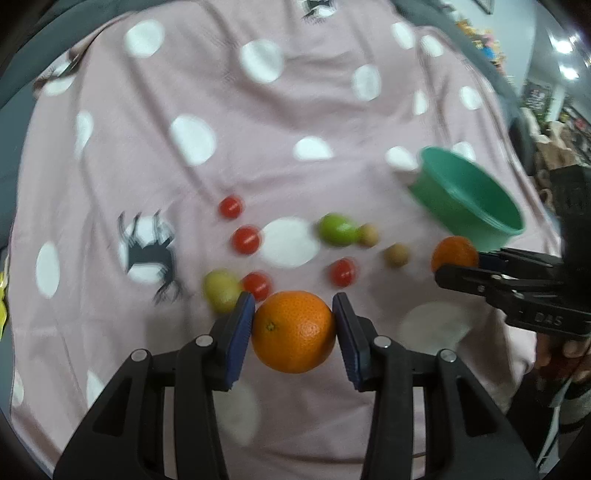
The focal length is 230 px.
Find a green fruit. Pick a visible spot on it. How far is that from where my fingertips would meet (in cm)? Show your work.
Where the fingertips would meet: at (295, 300), depth ≈ 13.1 cm
Green fruit: at (337, 230), depth ≈ 24.0 cm
Forward = object depth - fingertip depth = 24.0 - 13.1 = 10.9 cm
Right of the fingertips ≈ 4.5 cm
Down from the fingertips ≈ -4.6 cm
Total distance = √(forward² + right² + down²) = √(10.9² + 4.5² + (-4.6)²) = 12.7 cm
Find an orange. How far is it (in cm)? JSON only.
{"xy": [294, 331], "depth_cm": 9.4}
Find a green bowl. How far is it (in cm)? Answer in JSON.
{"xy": [452, 174], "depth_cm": 33.7}
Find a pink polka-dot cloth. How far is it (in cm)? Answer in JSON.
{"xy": [298, 110], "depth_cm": 31.8}
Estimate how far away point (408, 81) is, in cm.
36.2
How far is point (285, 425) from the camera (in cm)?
11.4
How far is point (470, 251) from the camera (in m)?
0.134
